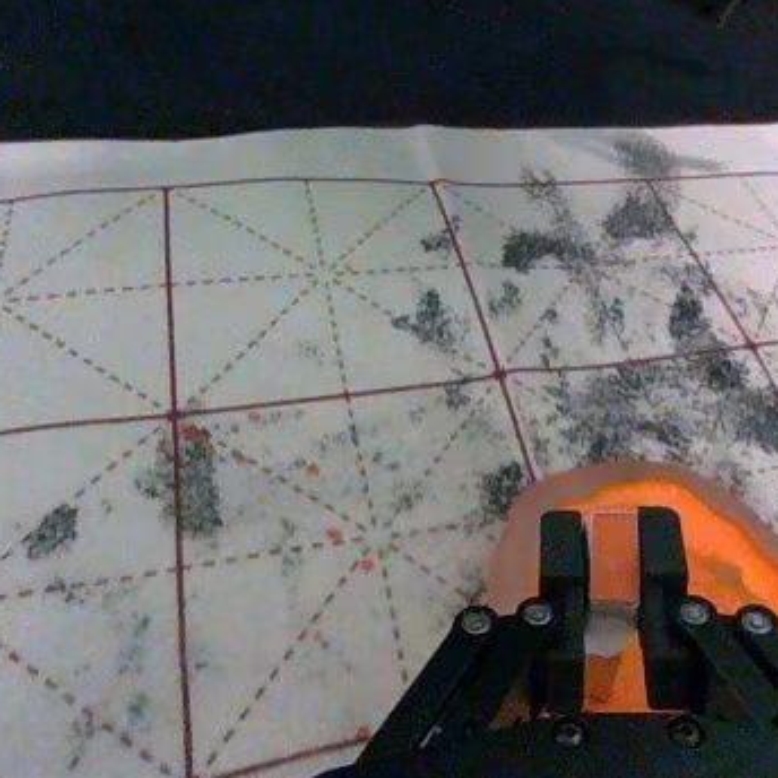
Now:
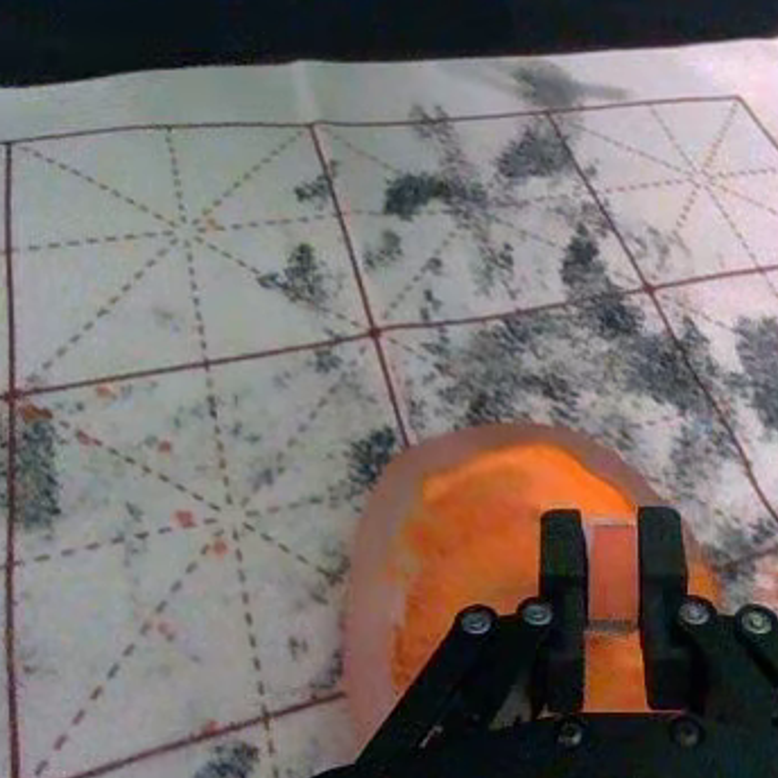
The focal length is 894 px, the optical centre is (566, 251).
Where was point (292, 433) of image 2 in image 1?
[428, 463]
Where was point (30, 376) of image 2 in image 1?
[189, 398]
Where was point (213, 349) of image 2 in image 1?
[353, 382]
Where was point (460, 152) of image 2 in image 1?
[568, 213]
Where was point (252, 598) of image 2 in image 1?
[398, 613]
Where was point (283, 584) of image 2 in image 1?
[426, 603]
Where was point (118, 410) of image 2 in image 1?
[269, 433]
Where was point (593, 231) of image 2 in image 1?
[697, 290]
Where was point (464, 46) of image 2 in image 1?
[568, 117]
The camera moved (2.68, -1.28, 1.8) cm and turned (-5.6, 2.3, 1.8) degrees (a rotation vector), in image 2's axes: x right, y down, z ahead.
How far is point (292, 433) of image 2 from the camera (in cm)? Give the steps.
In image 1: (428, 463)
Lens distortion: small
With the camera's turn undone = (428, 463) rotated by (5.6, -2.3, -1.8) degrees = (399, 378)
Disparity in x = 399 - 292 = 107 px
Pixels from centre = 399 - 566 = -167 px
Depth = (focal length · move right - pixels from centre · move ahead) / disparity = (894 · 2.68 - (-167) · 1.8) / 107 = (2395.92 - (-300.6)) / 107 = 2696.52 / 107 = 25.2 cm
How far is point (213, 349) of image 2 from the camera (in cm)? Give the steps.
In image 1: (353, 382)
Lens distortion: small
With the camera's turn undone = (353, 382) rotated by (5.6, -2.3, -1.8) degrees = (320, 302)
Disparity in x = 320 - 213 = 107 px
Pixels from centre = 320 - 566 = -246 px
Depth = (focal length · move right - pixels from centre · move ahead) / disparity = (894 · 2.68 - (-246) · 1.8) / 107 = (2395.92 - (-442.8)) / 107 = 2838.72 / 107 = 26.5 cm
